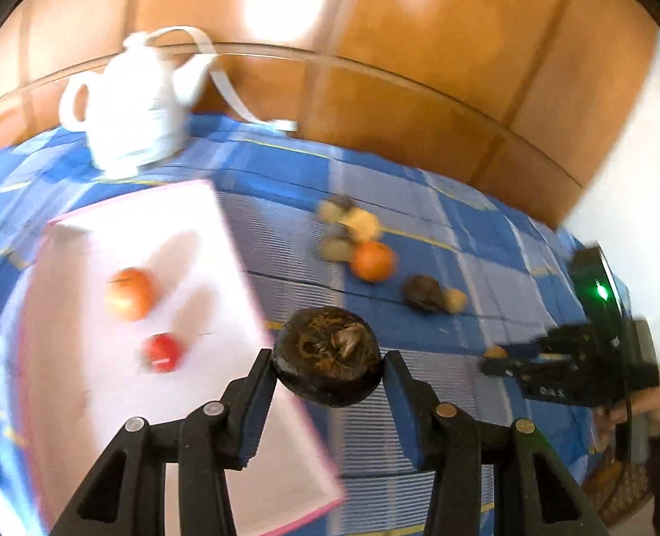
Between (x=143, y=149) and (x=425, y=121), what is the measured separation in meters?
0.479

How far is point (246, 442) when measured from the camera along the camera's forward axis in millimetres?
65

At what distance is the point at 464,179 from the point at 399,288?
1.371 ft

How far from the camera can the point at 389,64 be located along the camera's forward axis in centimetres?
37.5

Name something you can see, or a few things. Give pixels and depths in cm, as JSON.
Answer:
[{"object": "white pink-rimmed tray", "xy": [223, 258], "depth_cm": 20.7}, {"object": "dark brown round fruit", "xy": [326, 357], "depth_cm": 10.0}, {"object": "small red fruit", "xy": [162, 352], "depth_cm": 14.4}, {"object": "white kettle", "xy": [133, 105], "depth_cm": 22.7}]

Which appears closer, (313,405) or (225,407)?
(225,407)

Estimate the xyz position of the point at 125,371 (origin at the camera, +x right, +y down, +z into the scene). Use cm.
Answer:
(-14.4, 7.1, 14.4)

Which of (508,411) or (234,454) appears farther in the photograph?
(508,411)

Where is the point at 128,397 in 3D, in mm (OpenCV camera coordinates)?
(-137, 85, 134)

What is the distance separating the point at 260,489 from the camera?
123mm

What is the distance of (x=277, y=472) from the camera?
13.3cm

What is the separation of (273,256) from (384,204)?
7.59 inches

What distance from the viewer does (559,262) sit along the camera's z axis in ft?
1.556

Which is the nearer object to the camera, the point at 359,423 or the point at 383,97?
the point at 359,423

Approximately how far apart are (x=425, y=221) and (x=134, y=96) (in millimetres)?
431

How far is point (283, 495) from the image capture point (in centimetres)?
12.3

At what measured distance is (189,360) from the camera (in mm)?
166

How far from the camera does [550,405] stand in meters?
0.216
